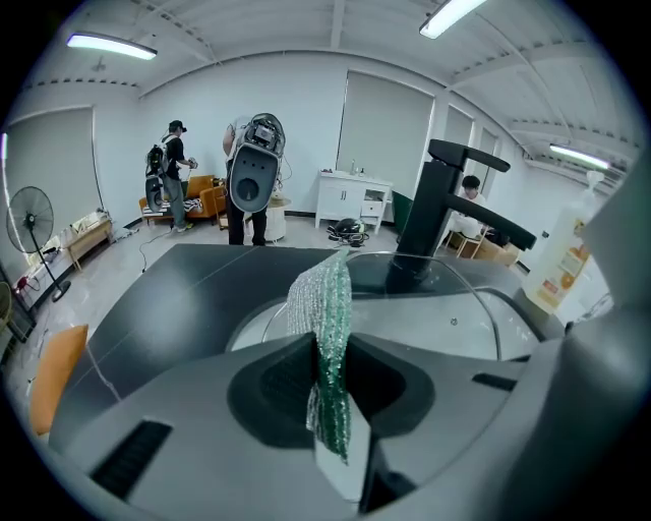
Looking at this photo, what's the depth of the surface at 272,375 (m)?
Its depth is about 0.055 m.
Looking at this photo, what's the depth of the surface at 356,265 (m)?
Its depth is about 0.213 m.
Looking at this photo, what's the depth of the surface at 362,223 (m)?
Its depth is about 1.887 m.
Looking at this photo, what's the depth of the surface at 224,311 (m)?
Its depth is about 0.132 m.
Looking at this photo, what's the depth of the surface at 396,328 (m)?
Its depth is about 0.185 m.
